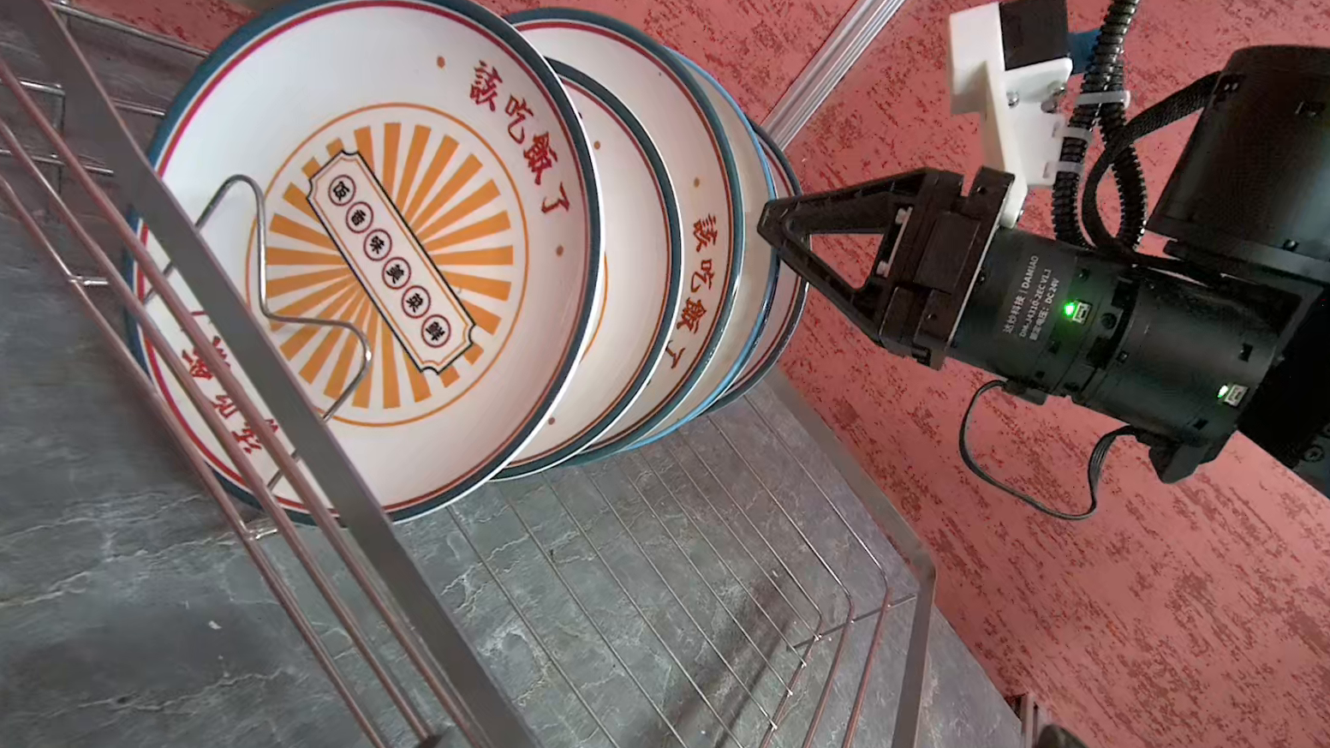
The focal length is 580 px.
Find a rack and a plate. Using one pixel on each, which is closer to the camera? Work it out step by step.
Rack: pixel (691, 580), depth ≈ 38.4 cm
Plate: pixel (388, 109), depth ≈ 21.4 cm
Depths: 21.4 < 38.4
Answer: plate
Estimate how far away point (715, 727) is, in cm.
32.1
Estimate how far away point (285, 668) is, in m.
0.20
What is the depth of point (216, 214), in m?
0.21
